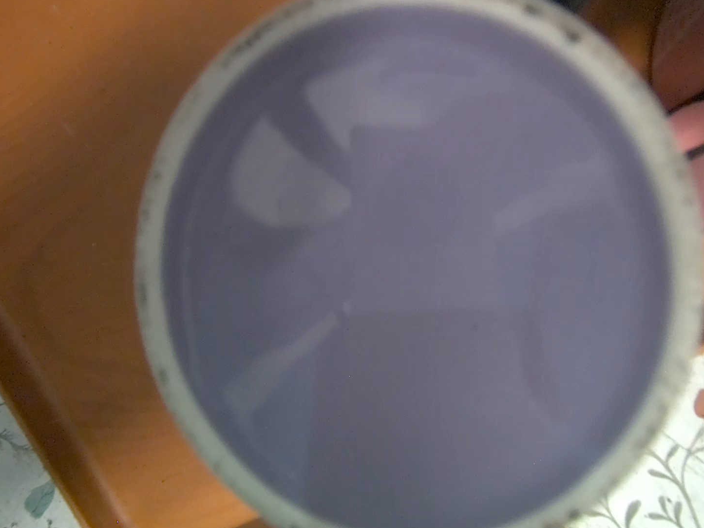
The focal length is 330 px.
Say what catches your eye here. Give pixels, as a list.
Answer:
- blurred lavender mug (415, 269)

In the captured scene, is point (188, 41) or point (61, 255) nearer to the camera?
point (188, 41)

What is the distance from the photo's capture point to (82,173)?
149 mm

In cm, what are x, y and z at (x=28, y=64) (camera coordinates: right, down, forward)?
(-13.6, -7.9, 14.7)

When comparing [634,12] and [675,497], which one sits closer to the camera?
[634,12]

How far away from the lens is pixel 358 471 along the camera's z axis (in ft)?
0.24

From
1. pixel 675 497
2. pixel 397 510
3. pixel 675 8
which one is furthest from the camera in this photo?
pixel 675 497

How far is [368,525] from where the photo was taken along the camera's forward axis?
0.06 m

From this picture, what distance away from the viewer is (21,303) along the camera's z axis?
0.541 ft

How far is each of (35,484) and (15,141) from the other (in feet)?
0.53

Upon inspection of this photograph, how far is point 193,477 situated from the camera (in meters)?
0.16

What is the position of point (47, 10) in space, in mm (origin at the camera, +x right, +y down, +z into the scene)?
(-125, -98, 142)

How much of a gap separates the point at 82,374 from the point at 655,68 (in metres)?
0.26

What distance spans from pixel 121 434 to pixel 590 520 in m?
0.21

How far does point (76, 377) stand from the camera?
0.542 feet

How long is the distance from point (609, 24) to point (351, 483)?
0.499ft

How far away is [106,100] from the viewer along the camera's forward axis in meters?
0.14

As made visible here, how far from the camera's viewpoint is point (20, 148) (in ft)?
0.50
